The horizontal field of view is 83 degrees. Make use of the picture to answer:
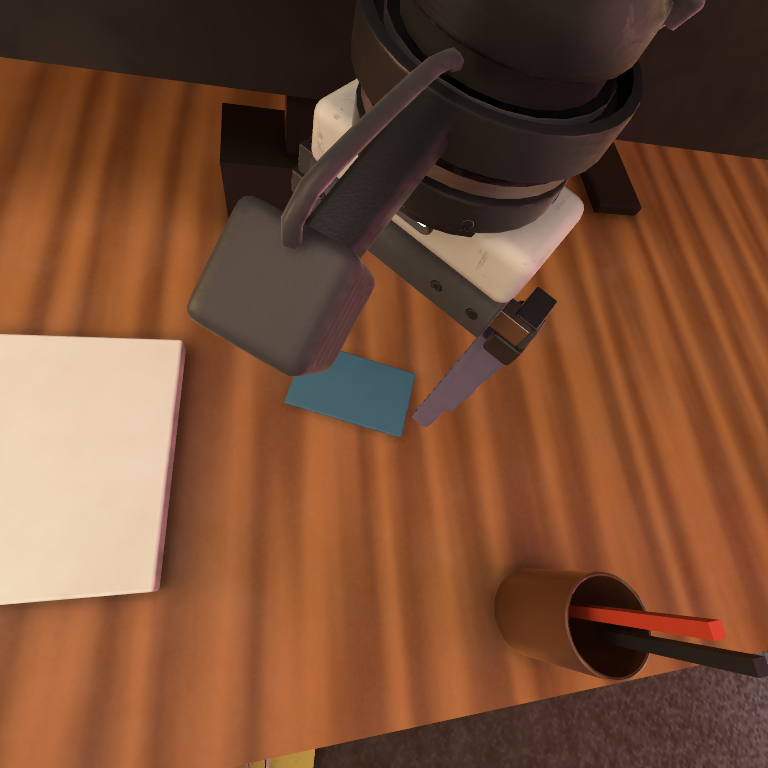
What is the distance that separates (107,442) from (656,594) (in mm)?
394

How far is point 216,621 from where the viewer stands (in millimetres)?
256

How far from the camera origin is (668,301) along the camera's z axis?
44.4cm

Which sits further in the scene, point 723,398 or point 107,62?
point 723,398

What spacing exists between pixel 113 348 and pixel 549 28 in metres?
0.303

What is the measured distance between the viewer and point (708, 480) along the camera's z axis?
14.54 inches

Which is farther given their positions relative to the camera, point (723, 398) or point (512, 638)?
point (723, 398)

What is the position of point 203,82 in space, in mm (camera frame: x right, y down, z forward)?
(-101, -168, 242)

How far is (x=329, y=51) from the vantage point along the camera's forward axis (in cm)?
23.4

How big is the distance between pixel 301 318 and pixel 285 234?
0.043ft

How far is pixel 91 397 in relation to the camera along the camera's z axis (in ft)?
0.904

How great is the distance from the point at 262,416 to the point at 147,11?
22.8cm

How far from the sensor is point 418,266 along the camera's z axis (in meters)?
0.146

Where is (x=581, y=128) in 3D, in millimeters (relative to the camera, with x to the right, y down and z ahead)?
(41, -53, 90)

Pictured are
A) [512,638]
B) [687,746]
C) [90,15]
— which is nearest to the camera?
[90,15]

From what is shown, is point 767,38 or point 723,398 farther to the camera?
point 723,398

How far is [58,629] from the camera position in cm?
23.9

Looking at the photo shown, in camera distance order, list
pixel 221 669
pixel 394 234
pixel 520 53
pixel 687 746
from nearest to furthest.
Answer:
pixel 520 53 → pixel 394 234 → pixel 221 669 → pixel 687 746

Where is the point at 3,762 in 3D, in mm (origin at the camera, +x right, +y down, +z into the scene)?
(-189, 188, 215)

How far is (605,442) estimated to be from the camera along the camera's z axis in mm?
362

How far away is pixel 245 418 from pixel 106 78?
35.6cm

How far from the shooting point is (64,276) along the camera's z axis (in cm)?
31.8

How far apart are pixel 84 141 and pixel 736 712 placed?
162.1 cm
